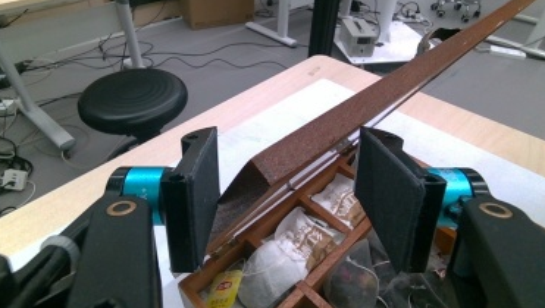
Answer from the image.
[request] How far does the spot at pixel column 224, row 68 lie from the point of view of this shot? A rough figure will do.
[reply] 78 inches.
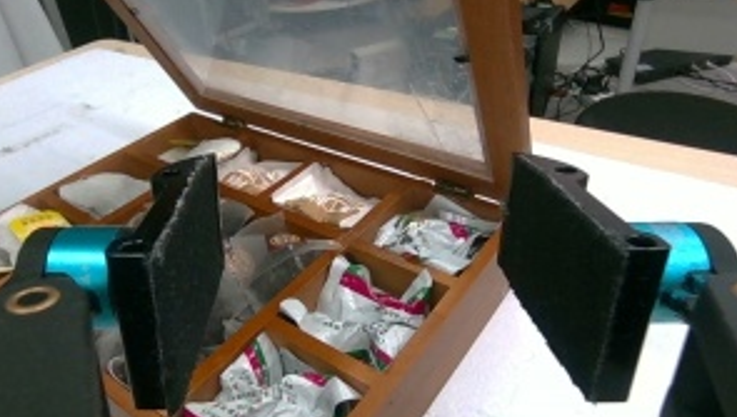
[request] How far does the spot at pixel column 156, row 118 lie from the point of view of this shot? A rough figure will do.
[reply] 21 inches.
